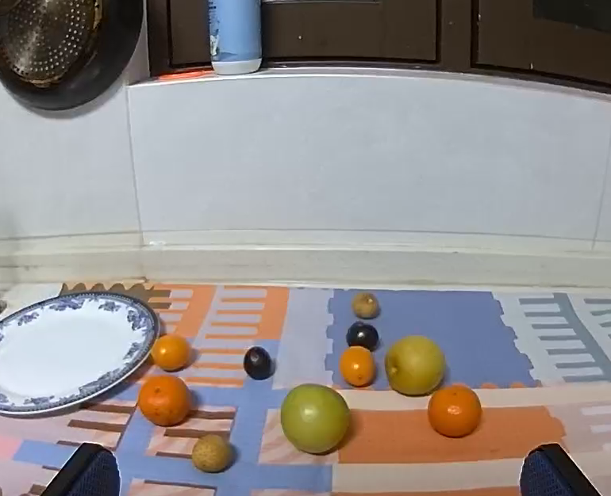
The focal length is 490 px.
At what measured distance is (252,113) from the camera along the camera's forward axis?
537mm

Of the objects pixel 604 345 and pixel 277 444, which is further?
pixel 604 345

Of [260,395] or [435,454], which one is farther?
[260,395]

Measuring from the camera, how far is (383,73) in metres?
0.53

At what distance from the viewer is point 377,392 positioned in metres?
0.39

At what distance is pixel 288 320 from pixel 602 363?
32.7cm

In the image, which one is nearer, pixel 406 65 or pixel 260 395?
pixel 260 395

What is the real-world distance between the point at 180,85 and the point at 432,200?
12.64 inches

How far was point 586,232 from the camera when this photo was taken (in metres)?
0.56

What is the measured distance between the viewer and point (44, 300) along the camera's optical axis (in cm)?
52.8

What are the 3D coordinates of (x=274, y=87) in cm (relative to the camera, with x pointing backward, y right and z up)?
(-52.4, -3.4, 17.9)

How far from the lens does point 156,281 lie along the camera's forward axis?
59.8cm

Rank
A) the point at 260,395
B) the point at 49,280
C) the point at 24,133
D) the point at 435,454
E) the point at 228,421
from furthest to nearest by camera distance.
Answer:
the point at 49,280 > the point at 24,133 > the point at 260,395 > the point at 228,421 > the point at 435,454

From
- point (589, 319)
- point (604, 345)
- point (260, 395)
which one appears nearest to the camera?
point (260, 395)

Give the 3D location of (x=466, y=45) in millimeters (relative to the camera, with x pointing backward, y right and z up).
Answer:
(-551, 196, 257)

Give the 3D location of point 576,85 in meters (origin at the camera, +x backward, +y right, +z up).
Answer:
(-0.550, 0.351, 0.223)

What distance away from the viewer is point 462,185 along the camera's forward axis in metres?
0.55

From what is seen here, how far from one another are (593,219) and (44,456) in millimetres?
651

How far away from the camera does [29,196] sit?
58.7 centimetres

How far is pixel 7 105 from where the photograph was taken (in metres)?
0.54

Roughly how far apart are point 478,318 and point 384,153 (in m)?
0.21

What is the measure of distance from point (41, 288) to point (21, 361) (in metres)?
0.19

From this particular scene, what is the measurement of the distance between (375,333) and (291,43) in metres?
0.36
